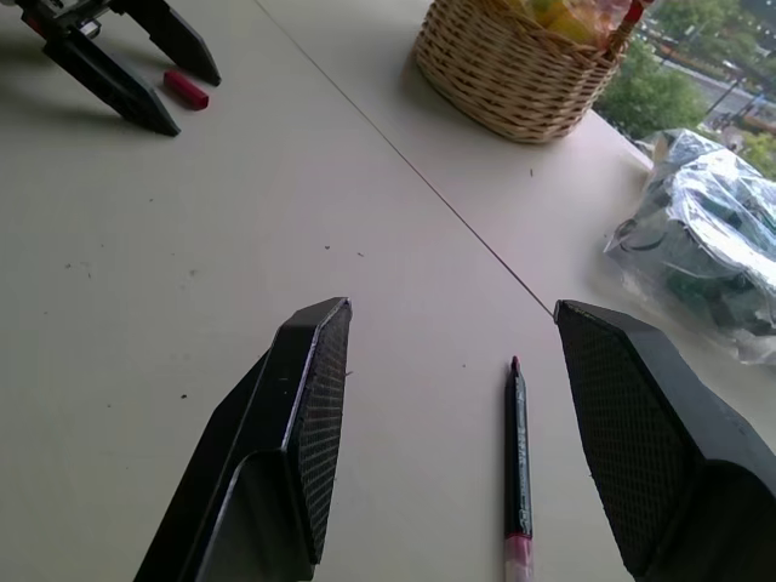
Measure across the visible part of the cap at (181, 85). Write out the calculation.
Actual size: about 3.8 cm
Edges: (165, 71), (205, 107)
Apparent size = sqrt((205 - 165)^2 + (107 - 71)^2) = 54 px
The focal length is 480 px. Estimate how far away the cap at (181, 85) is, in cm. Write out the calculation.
Distance = focal length * actual size / apparent size = 480 * 3.8 / 54 = 33.8 cm
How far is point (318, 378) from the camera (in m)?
0.072
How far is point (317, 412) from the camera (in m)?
0.072
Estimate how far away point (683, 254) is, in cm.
37.6
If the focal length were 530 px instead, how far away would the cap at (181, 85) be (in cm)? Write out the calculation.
Distance = focal length * actual size / apparent size = 530 * 3.8 / 54 = 37.3 cm
